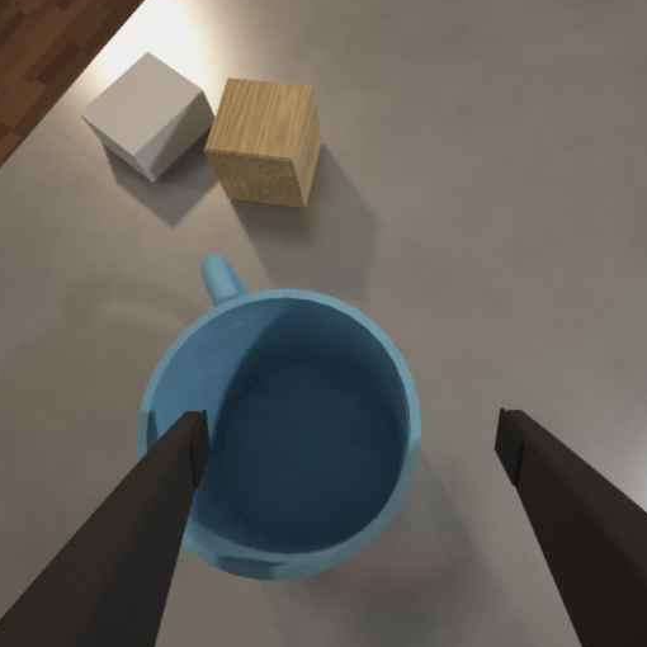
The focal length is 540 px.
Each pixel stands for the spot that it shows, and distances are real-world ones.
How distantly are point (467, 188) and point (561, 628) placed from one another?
0.203 meters

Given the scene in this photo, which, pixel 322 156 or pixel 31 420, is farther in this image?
pixel 322 156

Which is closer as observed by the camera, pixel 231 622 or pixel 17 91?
pixel 231 622

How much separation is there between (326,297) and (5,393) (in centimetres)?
19.1

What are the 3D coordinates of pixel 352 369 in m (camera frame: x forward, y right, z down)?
(0.249, 0.013, 0.021)

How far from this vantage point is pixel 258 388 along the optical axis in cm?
25.3

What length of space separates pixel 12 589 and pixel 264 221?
0.207 m

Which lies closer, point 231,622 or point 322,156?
point 231,622

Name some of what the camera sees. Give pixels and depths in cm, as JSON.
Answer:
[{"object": "block", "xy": [265, 141], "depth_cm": 25.0}, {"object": "mug", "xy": [287, 428], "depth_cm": 24.6}]

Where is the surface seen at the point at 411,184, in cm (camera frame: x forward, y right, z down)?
(28.4, 4.7, -7.3)

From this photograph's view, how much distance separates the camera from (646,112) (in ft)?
0.928

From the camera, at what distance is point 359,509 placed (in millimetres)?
232

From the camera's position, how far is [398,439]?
0.786 ft

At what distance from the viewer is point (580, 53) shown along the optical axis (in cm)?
29.9

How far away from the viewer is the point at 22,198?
30.7 centimetres

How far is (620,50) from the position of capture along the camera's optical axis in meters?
0.297

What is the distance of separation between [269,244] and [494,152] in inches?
5.06

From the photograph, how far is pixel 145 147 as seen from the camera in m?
0.281
